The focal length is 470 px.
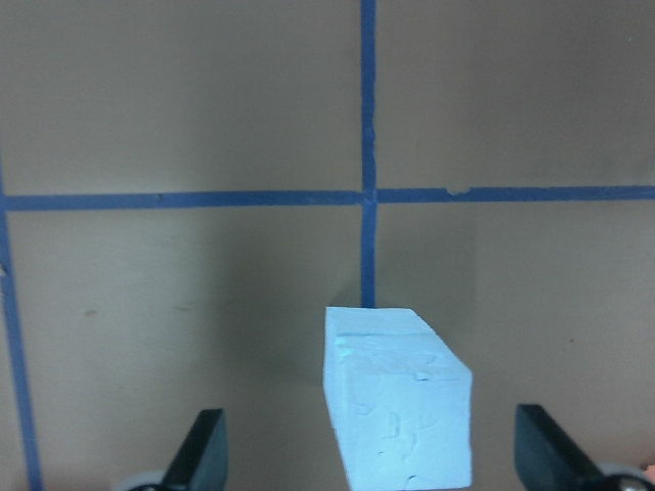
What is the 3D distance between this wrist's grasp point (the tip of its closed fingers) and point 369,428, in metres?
0.081

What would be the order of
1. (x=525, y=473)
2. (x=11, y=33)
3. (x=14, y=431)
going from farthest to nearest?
(x=14, y=431) → (x=11, y=33) → (x=525, y=473)

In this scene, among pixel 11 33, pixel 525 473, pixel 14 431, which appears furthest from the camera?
pixel 14 431

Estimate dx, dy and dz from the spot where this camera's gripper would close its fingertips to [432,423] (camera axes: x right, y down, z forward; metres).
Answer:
(0.039, 0.031, 0.077)

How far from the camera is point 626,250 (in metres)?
0.367

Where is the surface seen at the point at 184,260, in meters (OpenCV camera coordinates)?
(-0.106, 0.009, 0.346)

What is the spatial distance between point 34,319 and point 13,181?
100 millimetres

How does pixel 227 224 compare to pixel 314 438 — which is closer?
pixel 227 224

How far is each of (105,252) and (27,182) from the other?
0.237 feet

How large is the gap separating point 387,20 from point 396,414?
263 millimetres

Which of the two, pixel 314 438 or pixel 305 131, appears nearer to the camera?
pixel 305 131

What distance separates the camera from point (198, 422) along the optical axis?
0.136 meters

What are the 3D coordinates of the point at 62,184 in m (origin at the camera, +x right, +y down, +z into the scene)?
(-0.189, -0.045, 0.336)

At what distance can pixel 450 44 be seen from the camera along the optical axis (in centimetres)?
33.9

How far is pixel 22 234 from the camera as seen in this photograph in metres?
0.338

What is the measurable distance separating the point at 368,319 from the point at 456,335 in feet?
0.284

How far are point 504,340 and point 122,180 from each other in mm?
309

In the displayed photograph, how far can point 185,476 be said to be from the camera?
0.363 feet

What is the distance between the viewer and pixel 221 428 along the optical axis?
142 millimetres

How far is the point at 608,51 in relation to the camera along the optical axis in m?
0.347

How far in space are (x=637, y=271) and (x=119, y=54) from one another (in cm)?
41.7

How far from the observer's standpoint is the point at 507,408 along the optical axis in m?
0.378

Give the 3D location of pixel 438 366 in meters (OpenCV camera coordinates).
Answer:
(0.056, 0.062, 0.247)

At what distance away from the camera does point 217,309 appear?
352mm

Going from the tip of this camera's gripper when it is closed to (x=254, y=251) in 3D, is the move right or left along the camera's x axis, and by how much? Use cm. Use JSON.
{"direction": "left", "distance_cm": 6.8}

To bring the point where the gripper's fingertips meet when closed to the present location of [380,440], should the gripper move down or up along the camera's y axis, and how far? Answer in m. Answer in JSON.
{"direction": "down", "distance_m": 0.038}

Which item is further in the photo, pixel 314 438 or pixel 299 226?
pixel 314 438
